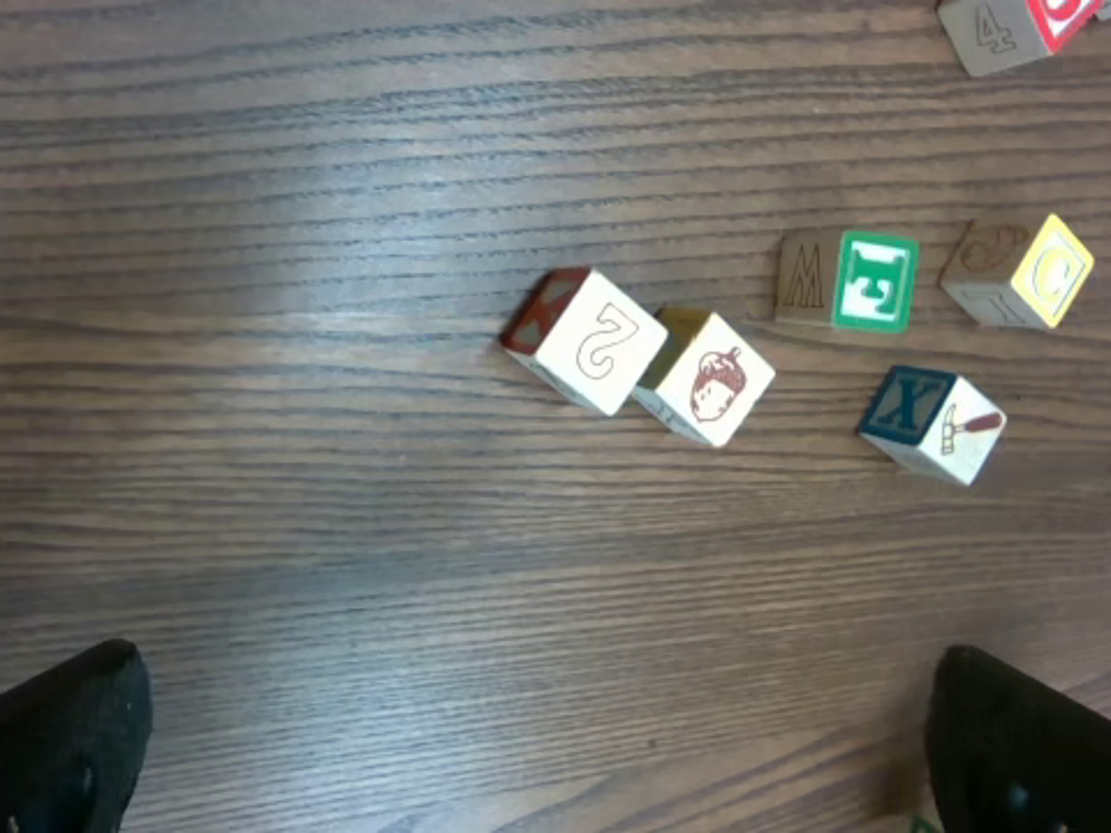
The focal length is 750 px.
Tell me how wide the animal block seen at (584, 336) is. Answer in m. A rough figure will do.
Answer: 0.04 m
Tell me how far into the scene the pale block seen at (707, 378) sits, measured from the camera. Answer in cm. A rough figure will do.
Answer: 22 cm
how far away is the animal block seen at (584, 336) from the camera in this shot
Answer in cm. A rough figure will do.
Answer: 21 cm
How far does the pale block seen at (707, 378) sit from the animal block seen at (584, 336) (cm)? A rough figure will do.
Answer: 4 cm
